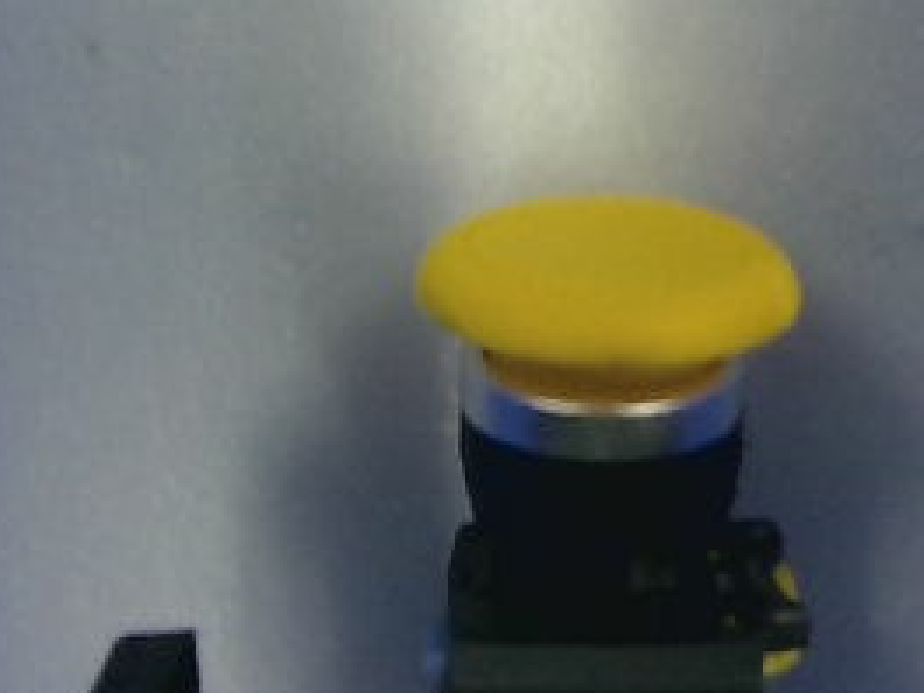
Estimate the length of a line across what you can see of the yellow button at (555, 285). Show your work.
Actual span ≈ 4.1 cm
Endpoints: (418, 285), (796, 285)
Apparent span = 796 − 418 = 378 px
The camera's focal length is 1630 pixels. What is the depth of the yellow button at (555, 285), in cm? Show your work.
Depth = focal length × actual span / apparent span = 1630 × 4.1 / 378 = 17.7 cm
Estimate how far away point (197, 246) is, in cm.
18.7
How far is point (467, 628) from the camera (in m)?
0.161
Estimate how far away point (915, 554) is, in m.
0.194
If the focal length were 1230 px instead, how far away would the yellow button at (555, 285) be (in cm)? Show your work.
Depth = focal length × actual span / apparent span = 1230 × 4.1 / 378 = 13.3 cm
